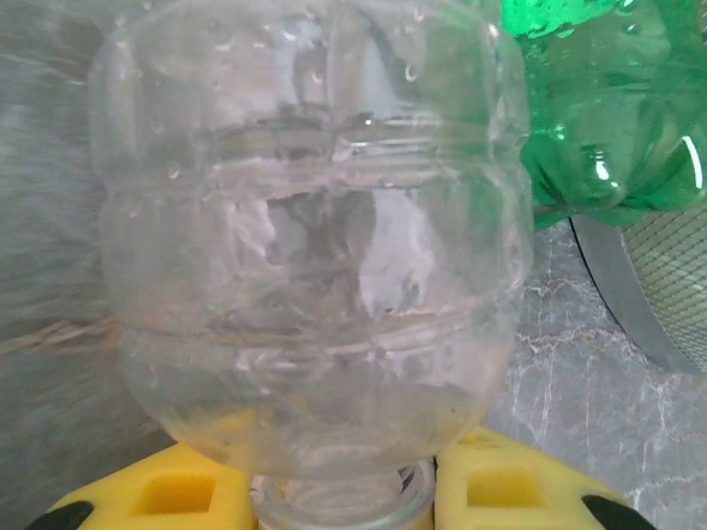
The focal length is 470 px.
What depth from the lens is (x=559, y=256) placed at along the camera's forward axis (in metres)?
0.169

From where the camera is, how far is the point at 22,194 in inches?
3.36

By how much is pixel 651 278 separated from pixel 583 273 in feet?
0.071

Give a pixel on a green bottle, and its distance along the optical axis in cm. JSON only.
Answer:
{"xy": [615, 101], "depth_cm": 10.6}

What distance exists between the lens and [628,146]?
4.16 inches

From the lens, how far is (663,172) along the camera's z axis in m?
0.109

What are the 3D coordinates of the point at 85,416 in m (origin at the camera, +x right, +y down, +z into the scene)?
(-0.051, 0.029, 0.088)

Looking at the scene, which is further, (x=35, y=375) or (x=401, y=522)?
(x=35, y=375)

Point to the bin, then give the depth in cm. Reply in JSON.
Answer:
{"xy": [687, 306], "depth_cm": 16.0}

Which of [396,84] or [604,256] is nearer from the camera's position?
[396,84]

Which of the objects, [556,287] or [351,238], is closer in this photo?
[351,238]

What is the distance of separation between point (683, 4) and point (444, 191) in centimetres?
10.2

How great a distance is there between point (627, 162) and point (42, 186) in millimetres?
121

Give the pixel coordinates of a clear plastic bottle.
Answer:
(316,246)

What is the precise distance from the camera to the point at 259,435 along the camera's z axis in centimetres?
6.0

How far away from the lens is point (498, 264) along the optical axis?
70 mm

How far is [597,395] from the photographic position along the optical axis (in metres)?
0.177

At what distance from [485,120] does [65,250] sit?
0.079 meters

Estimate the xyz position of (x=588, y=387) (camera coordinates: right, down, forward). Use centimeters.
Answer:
(8.7, 4.5, 17.4)

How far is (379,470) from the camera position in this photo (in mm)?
63
